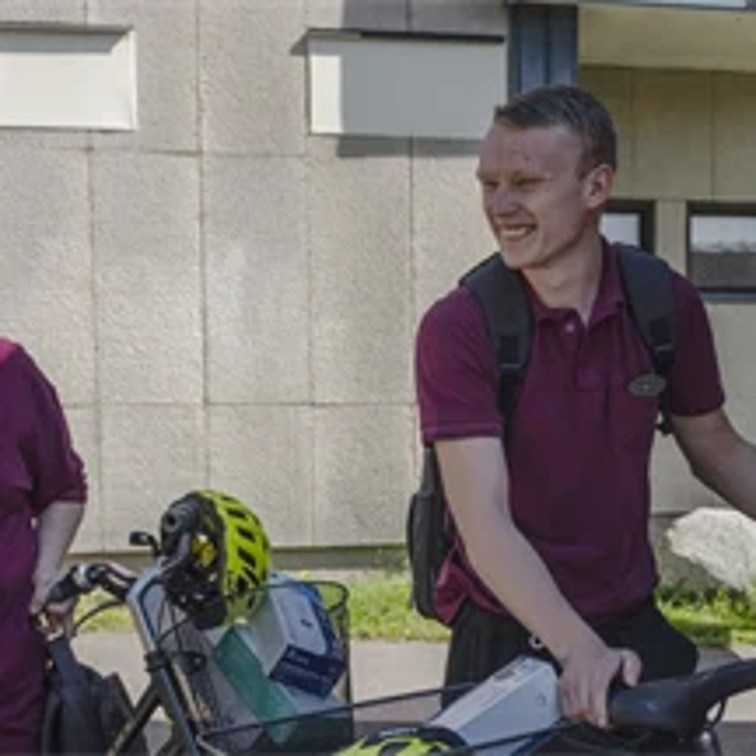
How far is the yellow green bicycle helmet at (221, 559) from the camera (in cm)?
234.4
